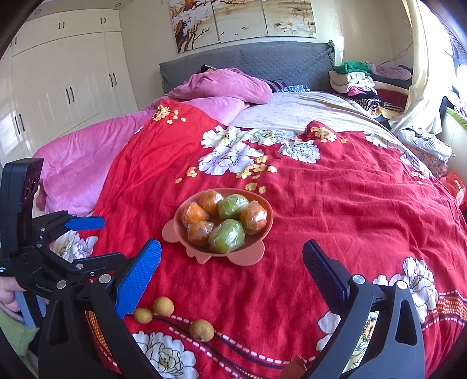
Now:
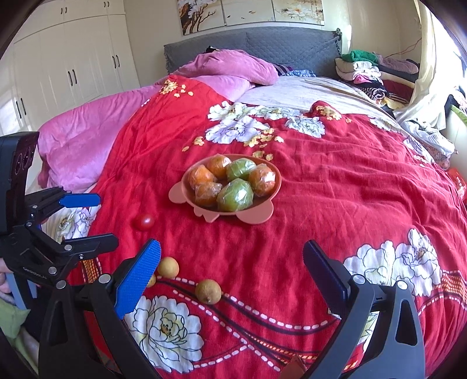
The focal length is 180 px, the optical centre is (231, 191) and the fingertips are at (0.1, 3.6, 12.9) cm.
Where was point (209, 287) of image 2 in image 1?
[202, 328]
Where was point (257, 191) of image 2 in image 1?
[249, 230]
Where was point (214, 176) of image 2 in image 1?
[206, 213]
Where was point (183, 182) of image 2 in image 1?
[176, 220]
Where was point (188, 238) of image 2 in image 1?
[182, 278]
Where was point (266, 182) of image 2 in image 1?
[257, 221]
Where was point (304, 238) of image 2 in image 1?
[294, 279]
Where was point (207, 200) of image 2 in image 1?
[199, 240]
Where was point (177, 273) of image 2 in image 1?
[172, 311]
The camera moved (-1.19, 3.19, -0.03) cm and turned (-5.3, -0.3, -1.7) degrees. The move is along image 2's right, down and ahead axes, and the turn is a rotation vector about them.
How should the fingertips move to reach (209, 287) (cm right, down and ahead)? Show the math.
In image 1: (202, 328)
Lens distortion: too large to triangulate
Estimated depth ≈ 15.4 cm
Right of the camera ≈ -2.1 cm
Down from the camera ≈ 9.2 cm
From the fingertips = (right, down, depth) - fingertips = (-2.1, 9.2, 15.4) - (0.1, 3.6, 12.9) = (-2.2, 5.6, 2.5) cm
Between the fingers? no
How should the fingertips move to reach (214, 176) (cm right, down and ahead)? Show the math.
In image 1: (206, 213)
Lens distortion: small
With the camera's turn undone = (206, 213) rotated by (5.3, 0.3, 1.7) degrees = (207, 196)
Shift in y = 196 - 176 = 20 px
Pixels from centre = 196 - 191 = 5 px
Depth = (focal length · move down - pixels from centre · move ahead) / shift = (180 · 3.19 - 5 · (-0.03)) / 20 = (574.2 - (-0.15)) / 20 = 574.35 / 20 = 28.7 cm
Right of the camera = (x - centre x) · depth / focal length = (214 - 231) · 28.7 / 180 = -2.7 cm
Down from the camera = (y - centre y) · depth / focal length = (176 - 191) · 28.7 / 180 = -2.4 cm
From the fingertips = (right, down, depth) - fingertips = (-2.7, -2.4, 28.7) - (0.1, 3.6, 12.9) = (-2.8, -6.0, 15.8) cm
Between the fingers? no
